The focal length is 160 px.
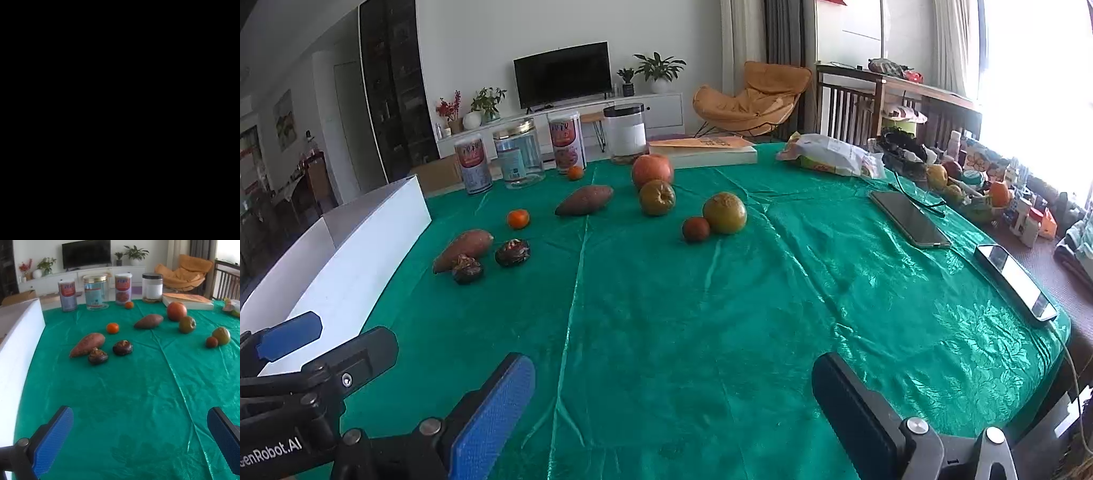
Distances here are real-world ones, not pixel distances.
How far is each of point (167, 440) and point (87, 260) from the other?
9.815ft

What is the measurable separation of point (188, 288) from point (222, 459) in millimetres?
2034

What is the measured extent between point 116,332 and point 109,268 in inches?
99.32

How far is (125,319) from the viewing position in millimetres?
501

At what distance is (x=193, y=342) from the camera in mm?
391

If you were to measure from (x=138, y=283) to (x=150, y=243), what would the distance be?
2.682 ft

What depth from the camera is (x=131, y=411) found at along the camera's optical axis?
0.807ft

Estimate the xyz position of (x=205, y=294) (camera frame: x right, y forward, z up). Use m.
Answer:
(1.379, 2.255, 1.098)

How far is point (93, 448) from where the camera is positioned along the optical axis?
7.88 inches

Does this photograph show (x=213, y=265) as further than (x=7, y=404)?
Yes

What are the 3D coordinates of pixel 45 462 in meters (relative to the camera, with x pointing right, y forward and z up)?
(-0.041, 0.068, -0.054)

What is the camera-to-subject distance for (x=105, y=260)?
8.197 ft

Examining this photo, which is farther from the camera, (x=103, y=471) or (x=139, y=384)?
(x=139, y=384)

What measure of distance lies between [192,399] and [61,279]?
2.892 metres

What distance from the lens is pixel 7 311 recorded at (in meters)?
0.421

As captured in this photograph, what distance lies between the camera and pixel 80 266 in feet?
8.201

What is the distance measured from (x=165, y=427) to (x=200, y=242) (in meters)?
2.871

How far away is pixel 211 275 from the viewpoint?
78.85 inches

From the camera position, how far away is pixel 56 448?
84mm

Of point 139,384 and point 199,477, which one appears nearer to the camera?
point 199,477

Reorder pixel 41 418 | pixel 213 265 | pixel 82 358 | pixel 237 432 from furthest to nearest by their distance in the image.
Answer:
pixel 213 265, pixel 82 358, pixel 41 418, pixel 237 432

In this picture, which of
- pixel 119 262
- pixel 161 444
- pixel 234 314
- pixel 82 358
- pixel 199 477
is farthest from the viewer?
pixel 119 262

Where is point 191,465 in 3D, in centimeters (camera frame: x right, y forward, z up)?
(8.9, 16.6, -14.0)
